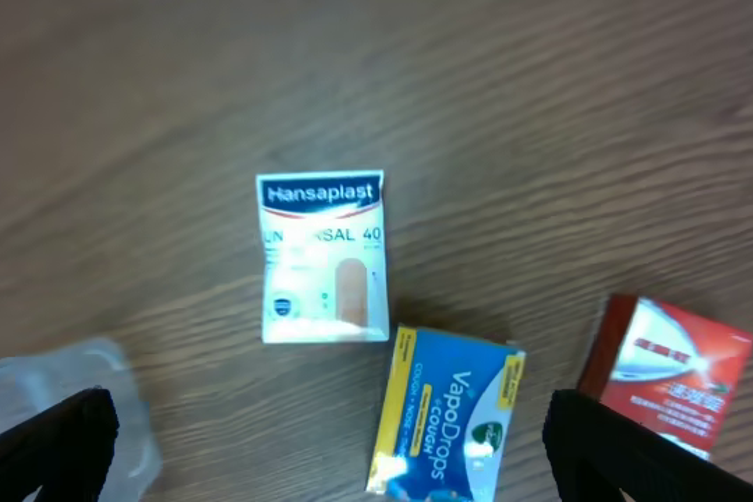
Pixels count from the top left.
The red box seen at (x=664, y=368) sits 10.8 inches from the gripper's fingertips.
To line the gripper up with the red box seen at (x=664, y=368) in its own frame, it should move 8.1 inches right and 4.2 inches down.
